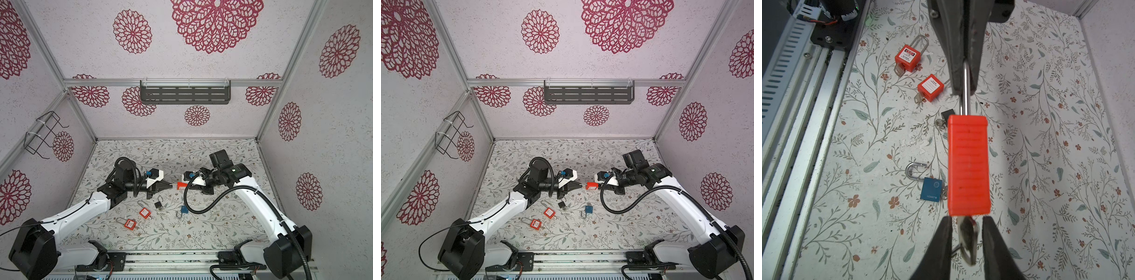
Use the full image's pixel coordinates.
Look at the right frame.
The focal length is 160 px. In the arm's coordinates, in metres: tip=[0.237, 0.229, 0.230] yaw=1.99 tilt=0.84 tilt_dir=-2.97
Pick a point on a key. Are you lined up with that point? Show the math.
Key: at (968, 232)
Going straight down, the gripper lands at: (966, 225)
Gap right in the image ≈ -0.001 m
Gap up in the image ≈ -0.003 m
Image right, in the arm's axes = (cos(yaw), sin(yaw)) = (cos(1.99), sin(1.99)) = (-0.407, 0.913)
Image up, in the arm's axes = (-sin(yaw), cos(yaw)) = (-0.913, -0.407)
Move = gap right × image right + gap up × image up = -0.001 × (-0.407, 0.913) + (-0.003) × (-0.913, -0.407) = (0.003, 0.000) m
Goal = tip + move = (0.237, 0.229) + (0.003, 0.000) = (0.240, 0.229) m
Distance to move = √(0.003² + 0.000²) = 0.003 m
Lined up (within 0.02 m)? 0.003 < 0.02, so yes
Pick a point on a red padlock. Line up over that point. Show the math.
Red padlock: at (968, 164)
Going straight down, the gripper lands at: (966, 225)
Gap right in the image ≈ -0.006 m
Gap up in the image ≈ 0.029 m
Image right, in the arm's axes = (cos(yaw), sin(yaw)) = (cos(1.99), sin(1.99)) = (-0.407, 0.913)
Image up, in the arm's axes = (-sin(yaw), cos(yaw)) = (-0.913, -0.407)
Move = gap right × image right + gap up × image up = -0.006 × (-0.407, 0.913) + 0.029 × (-0.913, -0.407) = (-0.024, -0.017) m
Goal = tip + move = (0.237, 0.229) + (-0.024, -0.017) = (0.213, 0.212) m
Distance to move = √((-0.024)² + (-0.017)²) = 0.029 m
Already lined up (within 0.02 m)? 0.029 ≥ 0.02, so no
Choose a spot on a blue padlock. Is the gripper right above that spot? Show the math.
Blue padlock: at (931, 189)
Going straight down, the gripper lands at: (966, 225)
Gap right in the image ≈ -0.011 m
Gap up in the image ≈ 0.025 m
Image right, in the arm's axes = (cos(yaw), sin(yaw)) = (cos(1.99), sin(1.99)) = (-0.407, 0.913)
Image up, in the arm's axes = (-sin(yaw), cos(yaw)) = (-0.913, -0.407)
Move = gap right × image right + gap up × image up = -0.011 × (-0.407, 0.913) + 0.025 × (-0.913, -0.407) = (-0.018, -0.020) m
Goal = tip + move = (0.237, 0.229) + (-0.018, -0.020) = (0.219, 0.209) m
Distance to move = √((-0.018)² + (-0.020)²) = 0.027 m
Lined up (within 0.02 m)? 0.027 ≥ 0.02, so no
